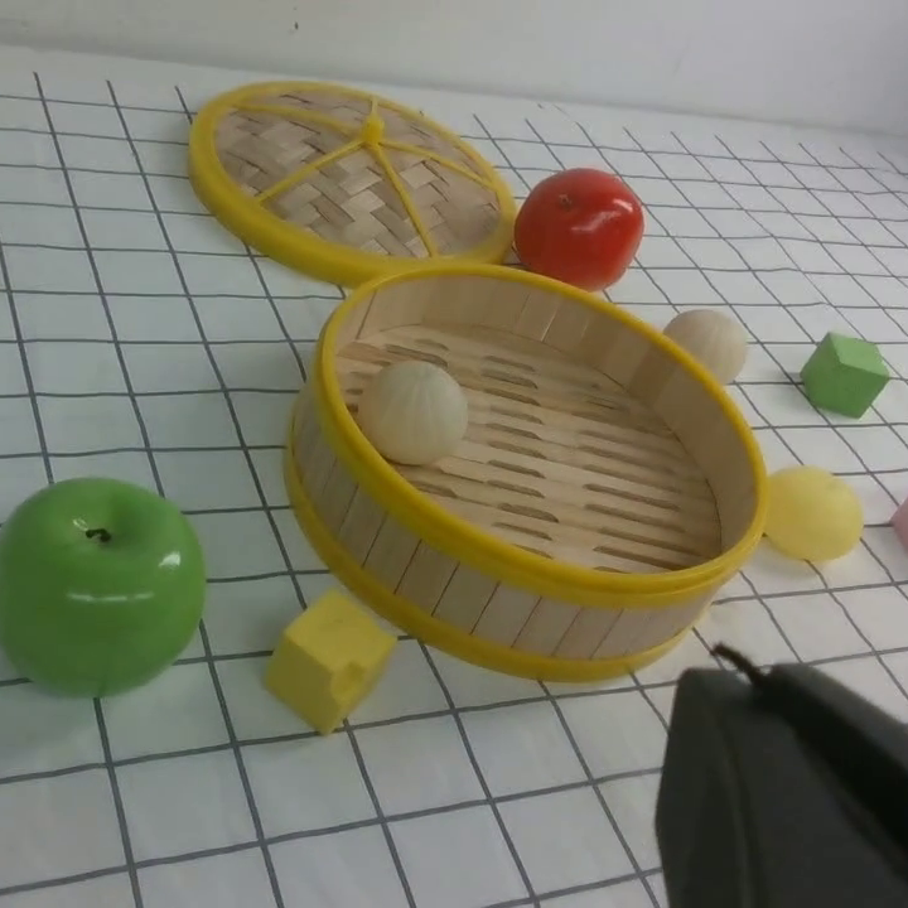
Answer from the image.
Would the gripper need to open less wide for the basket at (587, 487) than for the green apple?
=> no
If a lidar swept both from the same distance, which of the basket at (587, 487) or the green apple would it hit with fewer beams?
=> the green apple
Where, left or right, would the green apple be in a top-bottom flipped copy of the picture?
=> left
